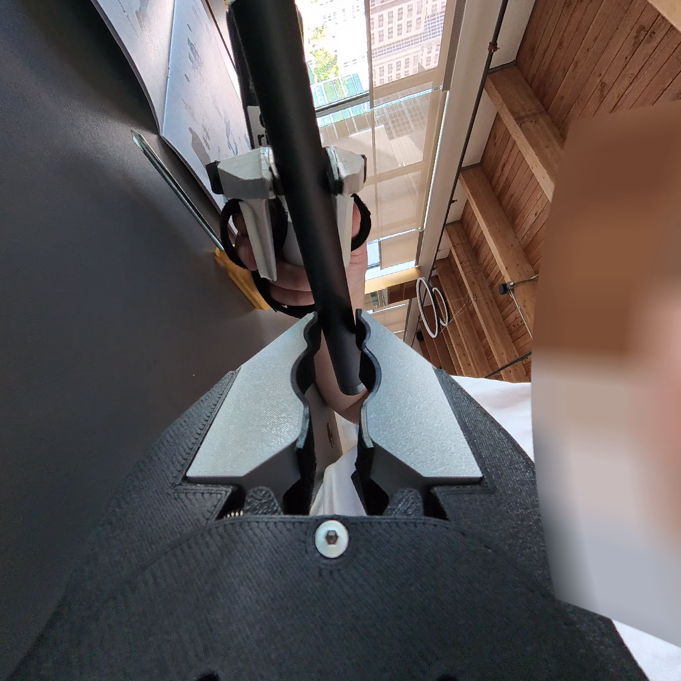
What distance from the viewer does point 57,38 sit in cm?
11.1

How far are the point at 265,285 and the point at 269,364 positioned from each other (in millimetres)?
127

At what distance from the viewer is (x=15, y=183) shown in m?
0.083

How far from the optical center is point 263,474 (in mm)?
66

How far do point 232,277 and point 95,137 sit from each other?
4.13 inches

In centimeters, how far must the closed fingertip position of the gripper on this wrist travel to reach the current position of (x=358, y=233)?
5.7

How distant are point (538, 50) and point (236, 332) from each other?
13.829 ft

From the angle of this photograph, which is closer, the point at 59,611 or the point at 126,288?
the point at 59,611

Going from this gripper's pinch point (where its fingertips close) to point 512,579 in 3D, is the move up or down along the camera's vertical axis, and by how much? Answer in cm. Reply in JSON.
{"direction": "down", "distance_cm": 5.2}

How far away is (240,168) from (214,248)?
4.06 inches

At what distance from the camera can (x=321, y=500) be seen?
0.286 metres

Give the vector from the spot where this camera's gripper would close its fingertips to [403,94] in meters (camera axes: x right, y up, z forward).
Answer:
(0.717, 2.801, 3.118)

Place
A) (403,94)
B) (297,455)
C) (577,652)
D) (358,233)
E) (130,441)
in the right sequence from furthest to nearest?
1. (403,94)
2. (358,233)
3. (130,441)
4. (297,455)
5. (577,652)

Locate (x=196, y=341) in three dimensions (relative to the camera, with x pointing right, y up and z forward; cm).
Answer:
(-7.6, 0.0, 15.0)

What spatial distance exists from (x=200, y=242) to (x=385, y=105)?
165.93 inches

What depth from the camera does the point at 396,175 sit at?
4.261 meters

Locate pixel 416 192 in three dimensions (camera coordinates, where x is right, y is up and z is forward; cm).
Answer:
(123.6, 238.8, 461.9)

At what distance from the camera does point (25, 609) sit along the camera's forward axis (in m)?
0.062

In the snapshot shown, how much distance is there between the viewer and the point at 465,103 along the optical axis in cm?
334.5

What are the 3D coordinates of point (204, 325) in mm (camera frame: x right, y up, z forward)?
(-77, 8, 163)

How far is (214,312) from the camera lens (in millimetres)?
178

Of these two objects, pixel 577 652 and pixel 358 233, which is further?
pixel 358 233

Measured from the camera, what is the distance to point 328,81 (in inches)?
123.50

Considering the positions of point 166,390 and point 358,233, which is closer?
point 166,390

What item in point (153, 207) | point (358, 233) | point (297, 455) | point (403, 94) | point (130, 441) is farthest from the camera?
point (403, 94)

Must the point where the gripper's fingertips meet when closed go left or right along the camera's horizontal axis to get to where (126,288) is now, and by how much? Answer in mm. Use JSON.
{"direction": "left", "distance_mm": 84}

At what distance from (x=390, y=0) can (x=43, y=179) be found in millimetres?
3898
